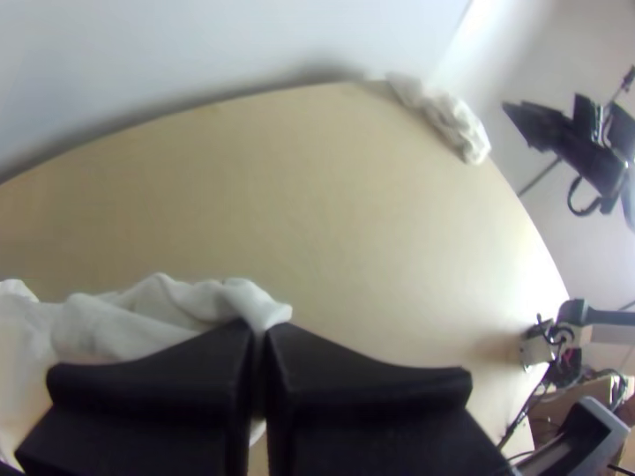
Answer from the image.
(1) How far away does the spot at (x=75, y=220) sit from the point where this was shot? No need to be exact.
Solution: ~32 cm
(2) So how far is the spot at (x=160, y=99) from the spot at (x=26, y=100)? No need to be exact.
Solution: ~28 cm
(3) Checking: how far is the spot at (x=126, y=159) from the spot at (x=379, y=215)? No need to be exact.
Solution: ~40 cm
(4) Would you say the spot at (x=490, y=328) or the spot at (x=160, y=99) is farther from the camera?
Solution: the spot at (x=160, y=99)
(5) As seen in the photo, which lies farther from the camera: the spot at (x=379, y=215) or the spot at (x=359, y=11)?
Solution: the spot at (x=359, y=11)
